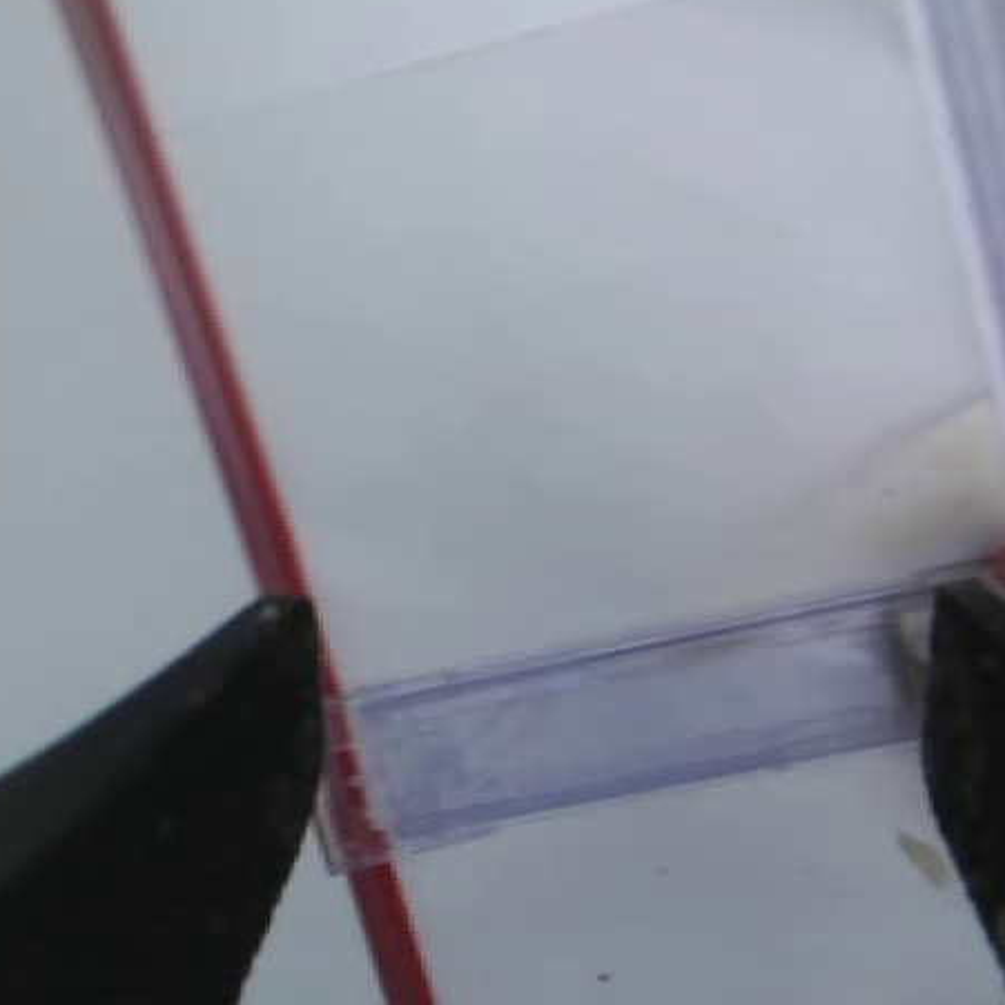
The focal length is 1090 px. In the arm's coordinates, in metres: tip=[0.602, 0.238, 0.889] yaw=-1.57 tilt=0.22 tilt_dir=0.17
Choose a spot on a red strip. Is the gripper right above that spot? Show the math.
Red strip: pixel (103, 45)
Spot straight below the gripper: (638, 473)
Gap right in the picture ≈ -0.106 m
Gap up in the picture ≈ 0.087 m
Picture right, in the arm's axes = (cos(yaw), sin(yaw)) = (cos(-1.57), sin(-1.57)) = (0.001, -1.000)
Picture up, in the arm's axes = (-sin(yaw), cos(yaw)) = (1.000, 0.001)
Move = gap right · picture right + gap up · picture up = -0.106 · (0.001, -1.000) + 0.087 · (1.000, 0.001) = (0.087, 0.106) m
New position = tip + move = (0.602, 0.238) + (0.087, 0.106) = (0.689, 0.344) m
Distance to move = √(0.087² + 0.106²) = 0.137 m
Lined up (within 0.02 m)? 0.137 ≥ 0.02, so no
